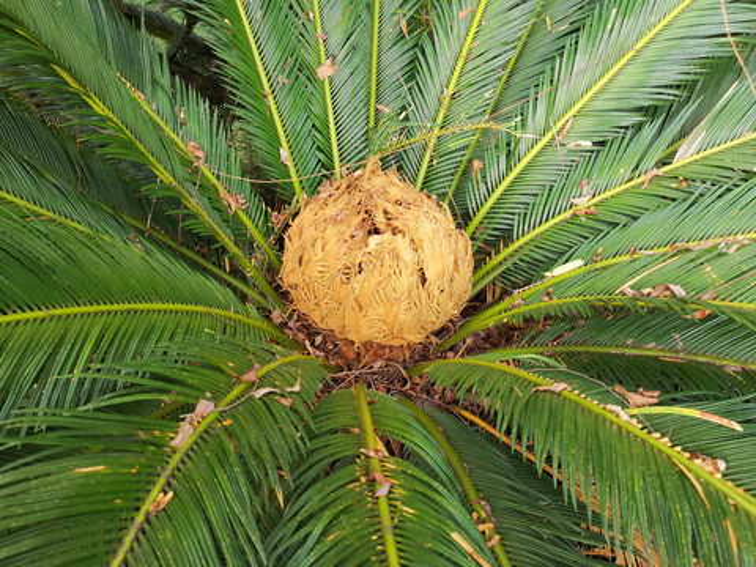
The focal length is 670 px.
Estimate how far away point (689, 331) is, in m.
1.164
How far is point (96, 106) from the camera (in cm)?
106.2
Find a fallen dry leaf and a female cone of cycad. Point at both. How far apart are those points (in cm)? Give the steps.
Fallen dry leaf: at (191, 422), depth ≈ 85.2 cm
Female cone of cycad: at (377, 260), depth ≈ 113.5 cm
Offset in the image plane ≈ 31.9 cm
Depth offset = 113.5 - 85.2 = 28.3 cm
Total distance = √(offset in the image plane² + depth offset²) = √(31.9² + 28.3²) = 42.6 cm
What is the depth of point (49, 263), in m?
0.929
